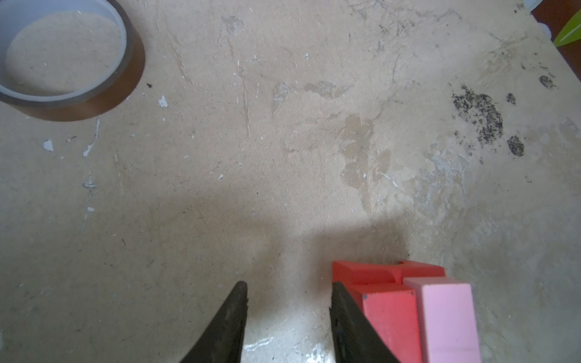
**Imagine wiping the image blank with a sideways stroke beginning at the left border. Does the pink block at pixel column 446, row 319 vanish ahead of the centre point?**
no

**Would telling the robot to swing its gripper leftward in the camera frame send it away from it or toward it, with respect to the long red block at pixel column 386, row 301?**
away from it

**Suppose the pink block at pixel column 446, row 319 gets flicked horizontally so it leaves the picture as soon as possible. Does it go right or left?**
right

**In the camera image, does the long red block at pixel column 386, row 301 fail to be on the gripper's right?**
no

